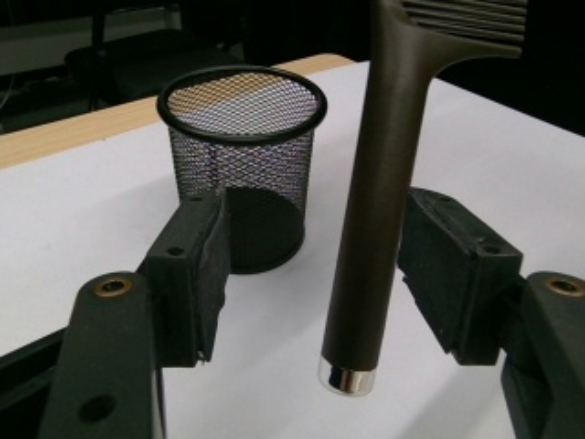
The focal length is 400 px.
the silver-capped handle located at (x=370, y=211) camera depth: 12cm.
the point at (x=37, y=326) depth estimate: 21cm.
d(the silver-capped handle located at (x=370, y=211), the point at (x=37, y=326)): 20cm.
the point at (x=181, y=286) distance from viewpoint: 7cm.
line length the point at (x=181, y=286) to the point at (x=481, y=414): 18cm.
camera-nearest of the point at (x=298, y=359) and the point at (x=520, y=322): The point at (x=520, y=322).
